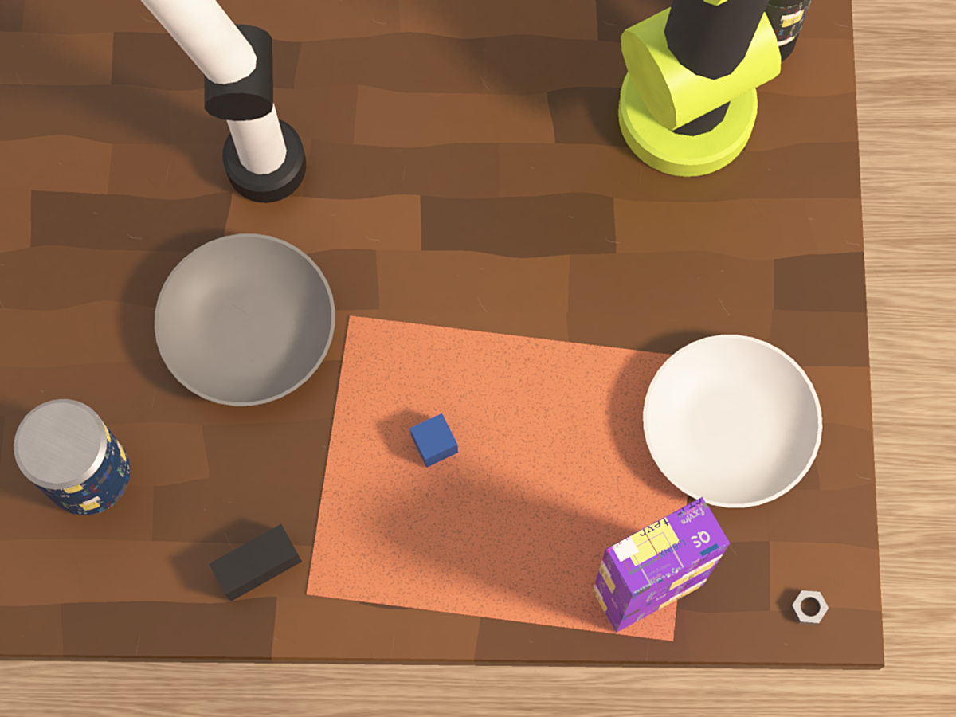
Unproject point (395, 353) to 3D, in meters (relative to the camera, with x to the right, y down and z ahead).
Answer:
(-0.071, -0.004, 1.618)

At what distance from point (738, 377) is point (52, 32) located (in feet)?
2.284

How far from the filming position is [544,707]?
2.374m

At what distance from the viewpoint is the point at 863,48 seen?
8.632 feet

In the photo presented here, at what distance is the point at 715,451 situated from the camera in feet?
5.205

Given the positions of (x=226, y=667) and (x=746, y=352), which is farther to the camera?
(x=226, y=667)

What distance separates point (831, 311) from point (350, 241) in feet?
1.393

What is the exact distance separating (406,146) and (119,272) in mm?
277

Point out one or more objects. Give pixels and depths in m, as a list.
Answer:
- nut (818,602): 1.544 m
- bowl (244,319): 1.625 m

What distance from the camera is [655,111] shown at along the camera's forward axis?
1.579 m

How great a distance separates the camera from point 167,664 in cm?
239.4

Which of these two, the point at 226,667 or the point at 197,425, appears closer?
the point at 197,425

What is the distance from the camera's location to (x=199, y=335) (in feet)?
5.315

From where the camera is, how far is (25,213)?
1.659 m

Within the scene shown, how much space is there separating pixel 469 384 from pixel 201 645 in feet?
1.033

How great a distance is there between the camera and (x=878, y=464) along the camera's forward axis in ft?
8.075

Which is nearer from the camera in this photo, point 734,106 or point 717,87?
point 717,87

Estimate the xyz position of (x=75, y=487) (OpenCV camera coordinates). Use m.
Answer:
(-0.320, 0.103, 1.485)
